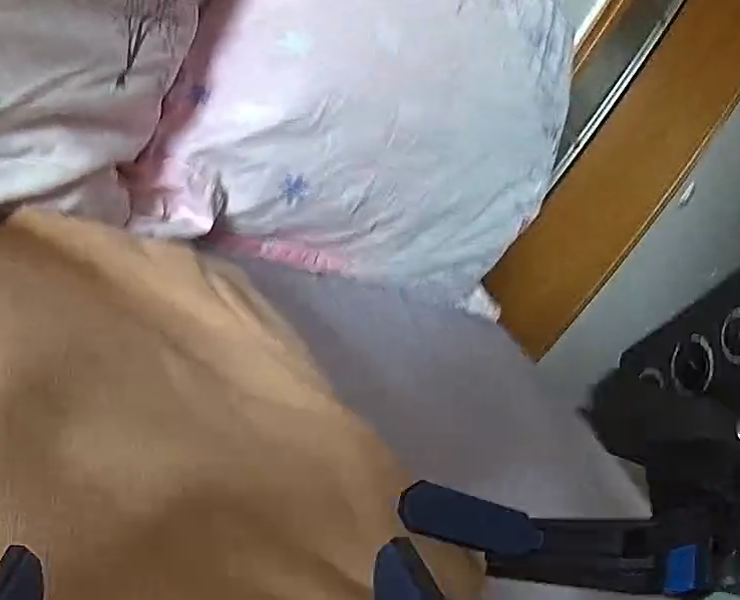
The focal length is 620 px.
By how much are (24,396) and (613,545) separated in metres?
0.213

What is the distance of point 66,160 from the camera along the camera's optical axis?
0.941 feet

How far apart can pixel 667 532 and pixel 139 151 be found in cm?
36.9

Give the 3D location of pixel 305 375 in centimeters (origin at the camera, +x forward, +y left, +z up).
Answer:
(26.8, 2.8, -3.3)

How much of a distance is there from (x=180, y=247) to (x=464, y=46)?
29.0cm

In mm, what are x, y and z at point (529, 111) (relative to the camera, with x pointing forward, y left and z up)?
(553, -156, 177)

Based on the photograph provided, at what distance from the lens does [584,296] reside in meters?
1.920

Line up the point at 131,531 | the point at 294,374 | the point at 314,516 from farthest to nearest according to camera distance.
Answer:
the point at 294,374
the point at 314,516
the point at 131,531

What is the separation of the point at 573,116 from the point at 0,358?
194.6cm

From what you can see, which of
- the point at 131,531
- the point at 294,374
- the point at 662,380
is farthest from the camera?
the point at 294,374

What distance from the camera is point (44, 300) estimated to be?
19.2 cm

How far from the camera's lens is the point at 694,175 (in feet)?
5.863

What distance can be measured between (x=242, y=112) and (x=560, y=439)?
0.437 meters

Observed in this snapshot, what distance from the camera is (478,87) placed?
0.487 meters

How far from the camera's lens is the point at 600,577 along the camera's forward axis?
21.1 centimetres

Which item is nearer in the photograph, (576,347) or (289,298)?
(289,298)

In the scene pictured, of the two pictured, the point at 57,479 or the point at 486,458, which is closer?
the point at 57,479

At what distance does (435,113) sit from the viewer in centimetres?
46.5

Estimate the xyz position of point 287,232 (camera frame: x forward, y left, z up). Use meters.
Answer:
(0.473, 0.062, 0.052)

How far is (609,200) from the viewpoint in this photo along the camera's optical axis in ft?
6.140

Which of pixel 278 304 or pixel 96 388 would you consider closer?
pixel 96 388

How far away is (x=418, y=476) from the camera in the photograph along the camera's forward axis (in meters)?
0.366

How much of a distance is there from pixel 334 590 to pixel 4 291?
14.9 centimetres
